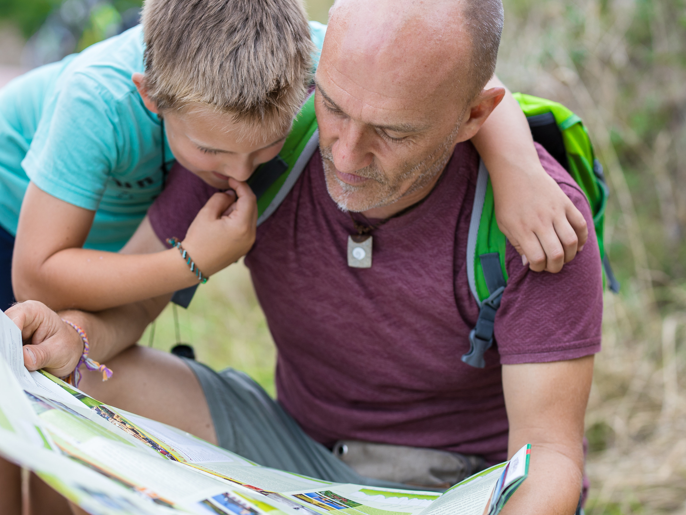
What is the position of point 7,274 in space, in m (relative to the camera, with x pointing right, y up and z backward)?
(-1.02, -0.05, -2.28)

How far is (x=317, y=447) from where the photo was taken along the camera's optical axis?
2.04 metres

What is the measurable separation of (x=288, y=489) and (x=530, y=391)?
0.56m

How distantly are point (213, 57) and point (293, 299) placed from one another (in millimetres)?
627

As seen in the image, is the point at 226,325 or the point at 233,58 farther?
the point at 226,325

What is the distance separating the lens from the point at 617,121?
4331 millimetres

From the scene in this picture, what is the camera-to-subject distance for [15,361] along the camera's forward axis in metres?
1.25

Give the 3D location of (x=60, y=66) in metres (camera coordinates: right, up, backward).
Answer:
(-0.84, 0.57, -2.25)

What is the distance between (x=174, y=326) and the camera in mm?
4397

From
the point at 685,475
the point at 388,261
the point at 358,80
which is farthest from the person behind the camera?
the point at 685,475

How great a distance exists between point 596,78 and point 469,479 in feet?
11.5

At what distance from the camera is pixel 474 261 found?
1742 millimetres

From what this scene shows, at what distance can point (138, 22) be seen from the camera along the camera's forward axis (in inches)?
185

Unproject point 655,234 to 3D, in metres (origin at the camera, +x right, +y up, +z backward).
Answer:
(1.64, 0.12, -4.13)

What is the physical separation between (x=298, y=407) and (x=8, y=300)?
0.97 m

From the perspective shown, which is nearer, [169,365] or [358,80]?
[358,80]

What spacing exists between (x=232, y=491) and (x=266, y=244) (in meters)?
0.81

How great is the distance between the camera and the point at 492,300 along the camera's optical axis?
1.72 meters

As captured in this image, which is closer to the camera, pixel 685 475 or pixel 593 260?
pixel 593 260

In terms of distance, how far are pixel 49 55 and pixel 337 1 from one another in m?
15.1

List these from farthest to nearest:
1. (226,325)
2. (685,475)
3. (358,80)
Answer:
(226,325) → (685,475) → (358,80)

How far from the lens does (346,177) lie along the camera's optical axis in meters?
1.65

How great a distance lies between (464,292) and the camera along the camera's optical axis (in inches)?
69.7
